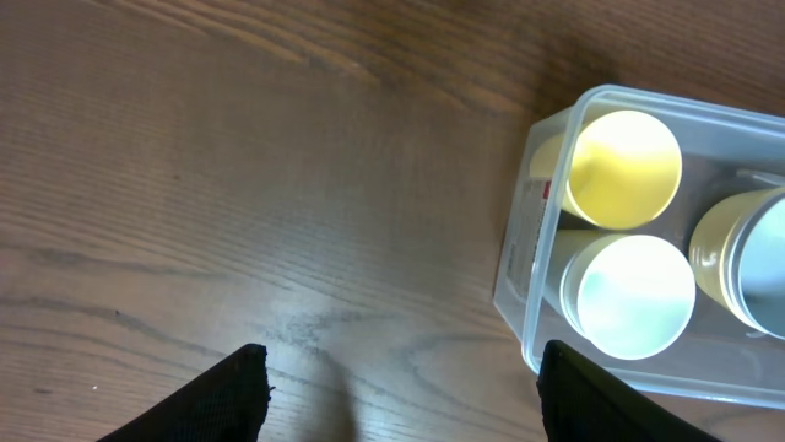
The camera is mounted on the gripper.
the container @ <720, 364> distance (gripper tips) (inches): 17.0
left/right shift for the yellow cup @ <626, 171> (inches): 6.7 to the right
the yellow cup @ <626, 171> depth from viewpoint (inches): 11.5
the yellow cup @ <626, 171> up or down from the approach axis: down
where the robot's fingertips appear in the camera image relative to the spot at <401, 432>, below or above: above
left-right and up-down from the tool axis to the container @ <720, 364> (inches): 12.2 to the right, then 8.5 down
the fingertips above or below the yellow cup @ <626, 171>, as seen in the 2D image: below
